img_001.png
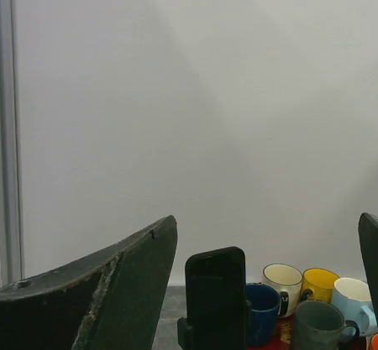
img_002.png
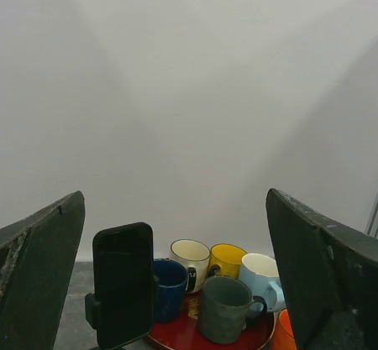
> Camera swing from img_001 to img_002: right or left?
right
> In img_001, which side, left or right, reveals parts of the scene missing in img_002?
left
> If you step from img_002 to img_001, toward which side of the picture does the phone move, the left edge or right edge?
right edge
